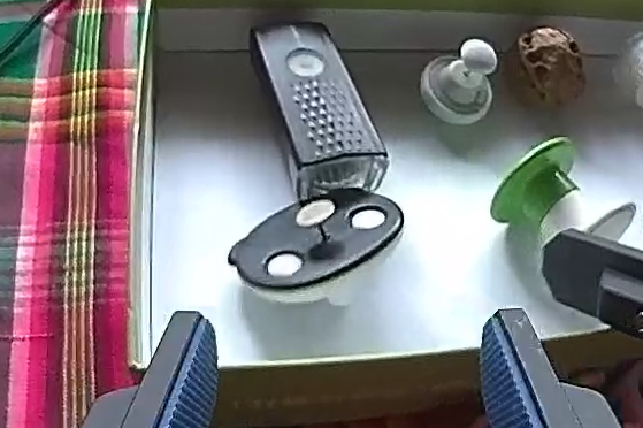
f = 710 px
> After img = np.flipud(img), which side of the black oval gadget is the brown walnut on, left or right?
Right.
> Pulling the green-and-white spool to centre it in the picture: is the trailing edge its left or right side?
Right.
> Swinging the camera left or right: which one points it more at the green-and-white spool?
Right.
> To remove the brown walnut from the shot by discarding one half, right or left, which half goes?
Right.
> For a person standing opposite the camera and facing it, which side of the white knob is the black oval gadget on from their point of view, right or left?
Right.
> In image coordinates where y increases downward, which object has the smaller y value: the black oval gadget or the brown walnut?
The brown walnut.
